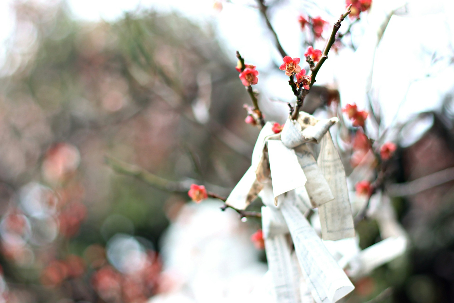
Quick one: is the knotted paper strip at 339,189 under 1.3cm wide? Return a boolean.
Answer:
False
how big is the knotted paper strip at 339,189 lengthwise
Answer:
Approximately 8.1cm
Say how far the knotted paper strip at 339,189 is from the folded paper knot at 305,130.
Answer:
Approximately 5.3cm
